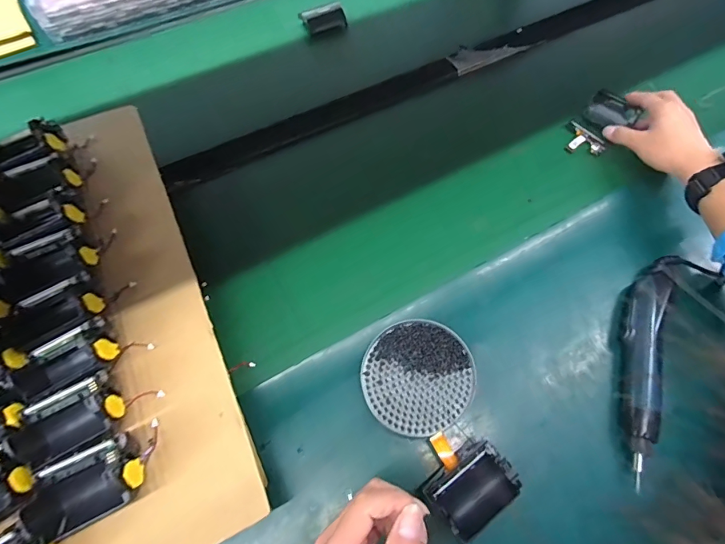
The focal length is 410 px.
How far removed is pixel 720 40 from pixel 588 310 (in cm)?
58.4

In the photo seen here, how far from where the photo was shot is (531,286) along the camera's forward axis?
46.4 centimetres

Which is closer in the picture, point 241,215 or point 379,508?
point 379,508

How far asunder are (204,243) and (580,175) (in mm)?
495

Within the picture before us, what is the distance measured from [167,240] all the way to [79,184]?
4.61 inches

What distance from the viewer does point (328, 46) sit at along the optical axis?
2.407 feet

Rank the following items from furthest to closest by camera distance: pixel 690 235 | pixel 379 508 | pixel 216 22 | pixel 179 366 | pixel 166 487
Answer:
pixel 216 22
pixel 690 235
pixel 179 366
pixel 166 487
pixel 379 508

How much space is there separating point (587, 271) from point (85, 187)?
1.919 feet

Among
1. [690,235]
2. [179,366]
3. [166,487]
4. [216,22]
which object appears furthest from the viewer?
[216,22]

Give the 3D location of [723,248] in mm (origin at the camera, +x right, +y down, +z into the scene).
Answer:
(369, -23, 385)

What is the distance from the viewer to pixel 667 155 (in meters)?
0.456

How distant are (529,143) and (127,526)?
2.043ft

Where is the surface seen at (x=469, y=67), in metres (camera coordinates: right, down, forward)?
(0.175, -0.329, 0.649)

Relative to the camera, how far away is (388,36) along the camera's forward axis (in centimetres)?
73.7

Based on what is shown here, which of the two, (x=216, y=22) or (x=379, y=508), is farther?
(x=216, y=22)

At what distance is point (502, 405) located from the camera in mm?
417

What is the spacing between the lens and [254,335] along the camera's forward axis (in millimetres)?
475

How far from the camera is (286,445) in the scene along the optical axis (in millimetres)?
409

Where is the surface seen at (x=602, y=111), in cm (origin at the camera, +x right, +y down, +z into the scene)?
(35.0, -23.4, 56.7)

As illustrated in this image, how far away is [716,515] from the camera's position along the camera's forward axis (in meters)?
0.375

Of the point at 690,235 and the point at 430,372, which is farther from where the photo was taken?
the point at 690,235

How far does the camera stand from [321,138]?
60.2cm

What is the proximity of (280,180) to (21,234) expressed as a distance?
0.906ft
